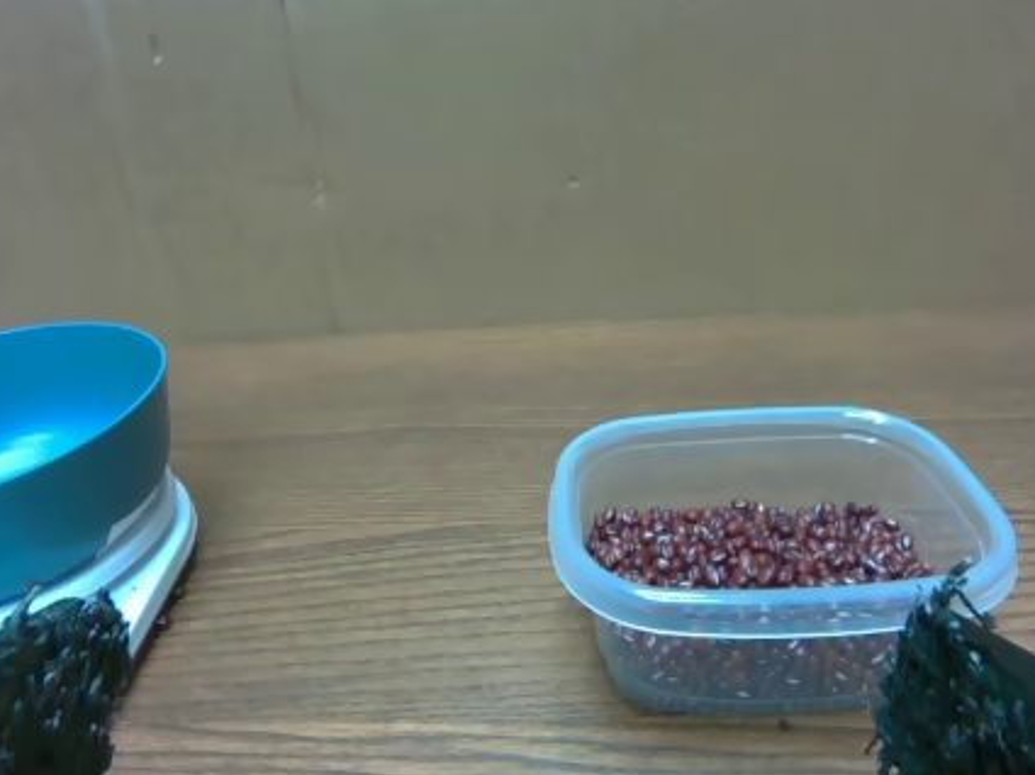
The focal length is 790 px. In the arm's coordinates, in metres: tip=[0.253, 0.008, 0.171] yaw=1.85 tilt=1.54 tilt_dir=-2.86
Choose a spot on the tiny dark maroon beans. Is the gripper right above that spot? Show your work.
Tiny dark maroon beans: pixel (753, 544)
Where the gripper would land: below the picture
Gap right in the picture ≈ 0.086 m
Gap up in the picture ≈ 0.179 m
Picture right, in the arm's axes = (cos(yaw), sin(yaw)) = (cos(1.85), sin(1.85)) = (-0.276, 0.961)
Picture up, in the arm's axes = (-sin(yaw), cos(yaw)) = (-0.961, -0.276)
Move = gap right × picture right + gap up × picture up = 0.086 × (-0.276, 0.961) + 0.179 × (-0.961, -0.276) = (-0.196, 0.033) m
Target = tip + move = (0.253, 0.008) + (-0.196, 0.033) = (0.057, 0.041) m
Distance to move = √((-0.196)² + 0.033²) = 0.199 m
Lined up (within 0.02 m)? 0.199 ≥ 0.02, so no
